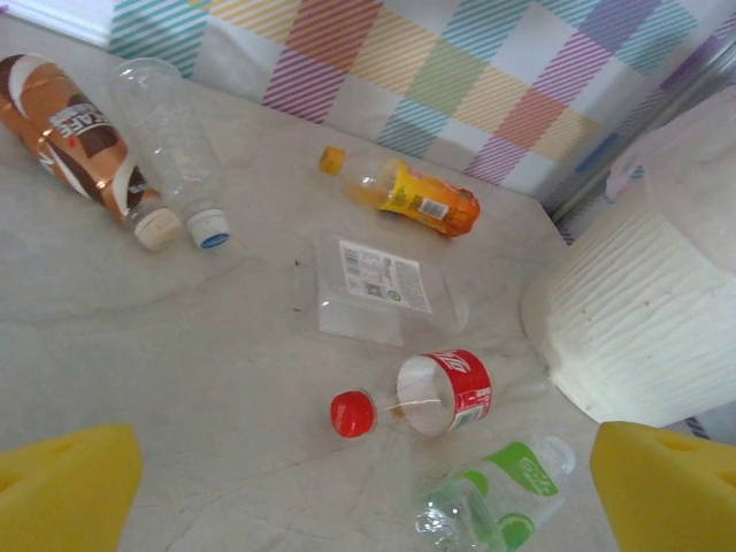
<question>does the camera sit more than 10 in from the point at x=374, y=282
(yes/no)</question>
<answer>Yes.</answer>
<question>Determine whether the green bottle at x=497, y=495 is located at a distance greater than 6 in from the camera. (yes/no)</question>
<answer>Yes.</answer>
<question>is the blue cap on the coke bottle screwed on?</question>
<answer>The cap on the Coke bottle is red, not blue, and it is on the bottle.</answer>
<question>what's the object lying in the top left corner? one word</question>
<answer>Bottle</answer>
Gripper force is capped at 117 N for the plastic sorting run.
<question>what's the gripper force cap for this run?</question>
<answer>The gripper force is capped at 117 N.</answer>
<question>Where along the depth axis is the red bottle at x=443, y=391, counting from the camera?</question>
<answer>13.0 in.</answer>
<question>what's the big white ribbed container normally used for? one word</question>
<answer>Trash</answer>
